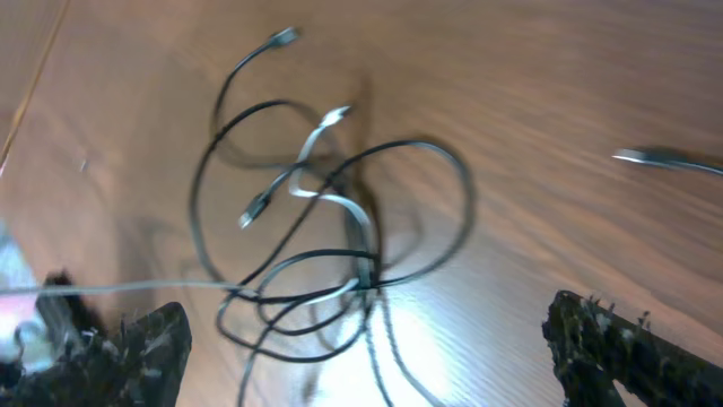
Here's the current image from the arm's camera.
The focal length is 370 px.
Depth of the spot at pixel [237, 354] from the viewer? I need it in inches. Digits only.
15.3
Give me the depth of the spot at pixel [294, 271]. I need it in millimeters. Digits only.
366
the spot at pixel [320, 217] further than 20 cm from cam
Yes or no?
Yes
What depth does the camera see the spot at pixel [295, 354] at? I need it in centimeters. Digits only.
35.4
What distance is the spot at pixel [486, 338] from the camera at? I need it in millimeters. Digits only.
275
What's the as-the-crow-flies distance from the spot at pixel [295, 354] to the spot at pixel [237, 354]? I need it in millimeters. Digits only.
77
